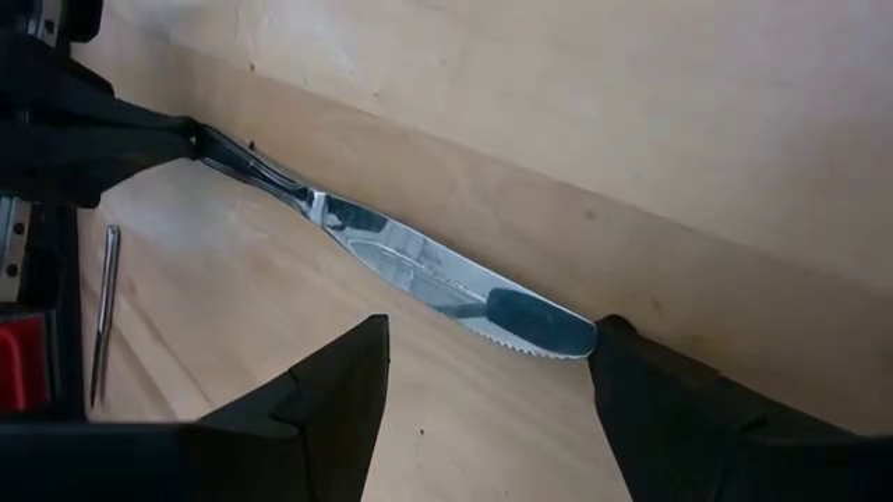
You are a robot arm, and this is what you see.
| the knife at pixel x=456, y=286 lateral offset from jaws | 0.3 inches to the left |
